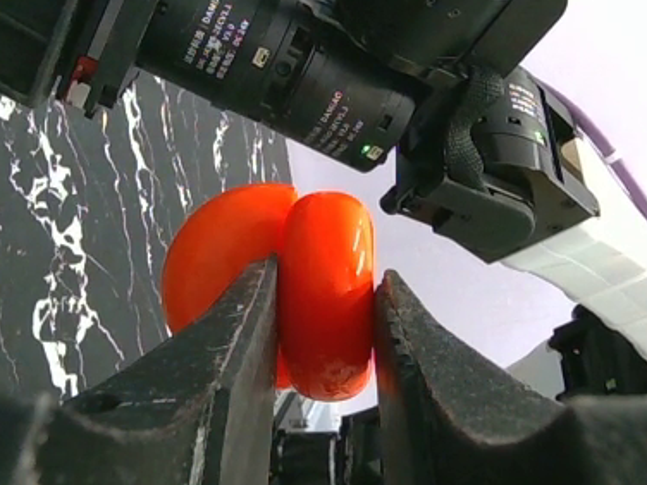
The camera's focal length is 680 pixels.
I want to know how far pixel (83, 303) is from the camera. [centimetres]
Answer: 38.4 cm from the camera.
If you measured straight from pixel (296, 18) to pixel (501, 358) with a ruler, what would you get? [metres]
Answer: approx 0.737 m
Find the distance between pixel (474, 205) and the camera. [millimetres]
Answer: It's 266 mm away.
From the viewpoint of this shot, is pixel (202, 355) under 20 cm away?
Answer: yes
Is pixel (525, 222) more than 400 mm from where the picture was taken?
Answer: no
